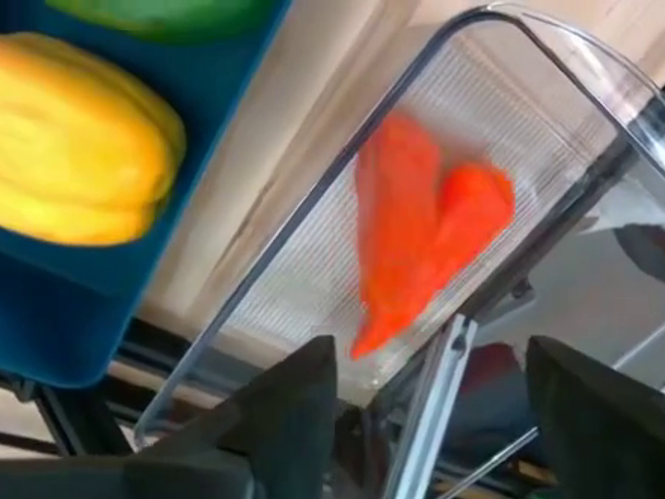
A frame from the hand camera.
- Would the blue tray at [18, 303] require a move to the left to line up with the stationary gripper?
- nope
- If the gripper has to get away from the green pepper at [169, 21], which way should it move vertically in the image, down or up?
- down
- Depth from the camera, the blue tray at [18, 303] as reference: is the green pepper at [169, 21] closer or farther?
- closer
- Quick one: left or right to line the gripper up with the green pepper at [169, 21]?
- left
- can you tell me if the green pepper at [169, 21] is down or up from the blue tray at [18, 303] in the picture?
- up
